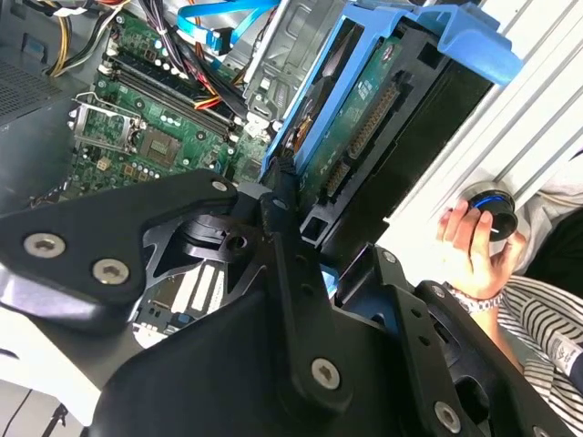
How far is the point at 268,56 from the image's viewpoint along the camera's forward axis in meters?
0.268

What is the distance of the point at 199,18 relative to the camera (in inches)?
13.83

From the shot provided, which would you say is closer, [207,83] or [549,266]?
[207,83]

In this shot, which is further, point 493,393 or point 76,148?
point 76,148

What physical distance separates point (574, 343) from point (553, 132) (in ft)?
1.456

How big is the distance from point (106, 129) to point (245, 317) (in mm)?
422

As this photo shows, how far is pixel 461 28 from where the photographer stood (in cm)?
9.4

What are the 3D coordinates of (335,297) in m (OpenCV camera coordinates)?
(0.016, 0.028, 0.125)

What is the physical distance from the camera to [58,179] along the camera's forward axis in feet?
1.462

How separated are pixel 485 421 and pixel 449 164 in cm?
41.6

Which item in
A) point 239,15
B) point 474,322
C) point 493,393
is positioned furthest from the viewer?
point 239,15

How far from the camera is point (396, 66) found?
0.360 feet

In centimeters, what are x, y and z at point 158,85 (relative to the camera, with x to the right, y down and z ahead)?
(-13.8, -13.9, 38.0)

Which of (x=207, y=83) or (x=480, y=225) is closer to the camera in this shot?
(x=207, y=83)

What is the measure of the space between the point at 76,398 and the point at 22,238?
1.14 inches

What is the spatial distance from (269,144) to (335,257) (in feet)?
1.008

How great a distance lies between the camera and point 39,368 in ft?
0.210

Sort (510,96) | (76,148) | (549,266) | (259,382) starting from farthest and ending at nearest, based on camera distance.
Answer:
(549,266), (76,148), (510,96), (259,382)

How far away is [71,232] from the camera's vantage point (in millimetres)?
69

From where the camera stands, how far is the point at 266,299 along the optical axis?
0.081 metres

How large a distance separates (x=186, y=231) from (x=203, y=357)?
0.157 feet

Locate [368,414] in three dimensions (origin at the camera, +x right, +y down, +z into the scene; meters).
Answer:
(0.015, 0.037, 0.066)

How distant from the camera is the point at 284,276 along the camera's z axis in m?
0.081
